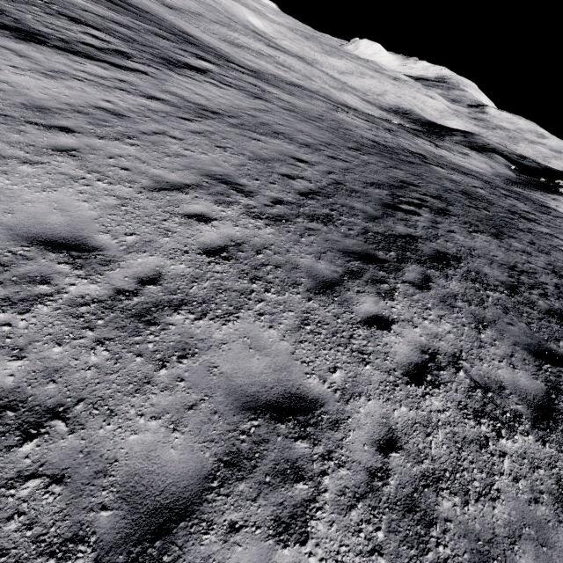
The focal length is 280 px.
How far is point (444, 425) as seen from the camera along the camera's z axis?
4.04 meters

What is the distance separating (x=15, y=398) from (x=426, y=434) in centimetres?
491

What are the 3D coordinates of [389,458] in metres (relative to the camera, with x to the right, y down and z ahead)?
(1.35, 2.22, 3.53)

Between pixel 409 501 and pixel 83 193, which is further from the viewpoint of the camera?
pixel 83 193

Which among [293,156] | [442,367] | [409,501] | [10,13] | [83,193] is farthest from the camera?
[10,13]

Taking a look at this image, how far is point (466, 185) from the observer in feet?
53.8

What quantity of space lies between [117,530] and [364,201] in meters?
9.35

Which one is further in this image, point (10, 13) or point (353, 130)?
point (353, 130)

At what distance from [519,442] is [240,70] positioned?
23.5 meters

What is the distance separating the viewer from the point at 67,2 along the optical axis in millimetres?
15344

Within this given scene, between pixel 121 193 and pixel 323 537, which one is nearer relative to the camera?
pixel 323 537

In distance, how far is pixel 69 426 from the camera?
285cm

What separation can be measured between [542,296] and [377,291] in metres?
5.85

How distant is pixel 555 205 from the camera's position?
24625 millimetres

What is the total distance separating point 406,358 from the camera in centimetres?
471

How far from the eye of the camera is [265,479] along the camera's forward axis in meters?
3.01

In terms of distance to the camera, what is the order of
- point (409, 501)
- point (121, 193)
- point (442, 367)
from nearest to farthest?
point (409, 501) < point (442, 367) < point (121, 193)

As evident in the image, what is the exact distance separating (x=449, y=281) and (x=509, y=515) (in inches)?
183

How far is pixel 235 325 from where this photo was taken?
4.29m

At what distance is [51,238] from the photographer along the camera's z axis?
14.4 feet

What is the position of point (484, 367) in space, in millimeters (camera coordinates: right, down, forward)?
(3616, 1529, 5020)

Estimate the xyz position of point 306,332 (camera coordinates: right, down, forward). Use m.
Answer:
(0.40, 0.83, 4.53)

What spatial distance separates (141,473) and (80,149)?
21.8 feet
